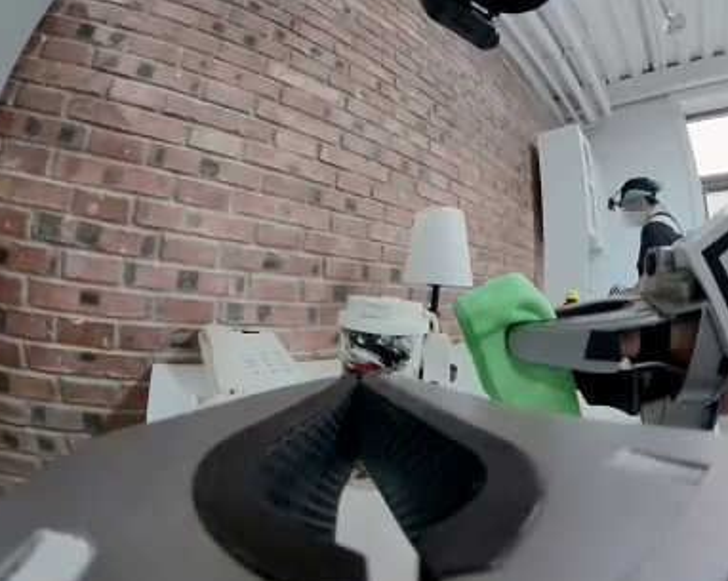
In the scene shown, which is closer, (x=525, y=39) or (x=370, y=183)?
(x=370, y=183)

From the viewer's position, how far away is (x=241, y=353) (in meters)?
0.481

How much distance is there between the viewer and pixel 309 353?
70.4 centimetres

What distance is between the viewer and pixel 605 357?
5.64 inches

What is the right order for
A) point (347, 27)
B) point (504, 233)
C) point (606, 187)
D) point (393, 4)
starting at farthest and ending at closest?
1. point (606, 187)
2. point (504, 233)
3. point (393, 4)
4. point (347, 27)

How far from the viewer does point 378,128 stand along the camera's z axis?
0.783 m

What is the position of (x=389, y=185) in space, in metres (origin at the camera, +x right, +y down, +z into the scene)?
(0.079, -0.316, 0.826)

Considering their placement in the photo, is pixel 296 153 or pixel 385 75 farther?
pixel 385 75

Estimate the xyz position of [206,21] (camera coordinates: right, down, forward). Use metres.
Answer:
(-0.376, -0.609, 0.438)

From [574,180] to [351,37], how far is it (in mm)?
1446

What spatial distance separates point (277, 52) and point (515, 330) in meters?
0.798

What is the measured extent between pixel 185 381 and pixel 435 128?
108.5cm

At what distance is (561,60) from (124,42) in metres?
2.495

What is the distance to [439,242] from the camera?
599 millimetres

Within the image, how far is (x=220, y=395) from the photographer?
1.249 feet

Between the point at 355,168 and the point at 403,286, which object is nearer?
the point at 355,168

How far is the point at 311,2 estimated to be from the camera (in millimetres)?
587

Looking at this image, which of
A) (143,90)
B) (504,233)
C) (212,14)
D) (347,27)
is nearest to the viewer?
(143,90)

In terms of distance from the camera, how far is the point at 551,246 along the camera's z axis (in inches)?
58.02

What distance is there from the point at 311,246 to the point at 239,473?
2.129 ft

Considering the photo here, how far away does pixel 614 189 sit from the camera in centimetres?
203.8

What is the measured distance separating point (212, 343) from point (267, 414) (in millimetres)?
420

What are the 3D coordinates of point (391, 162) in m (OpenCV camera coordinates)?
(0.087, -0.393, 0.826)
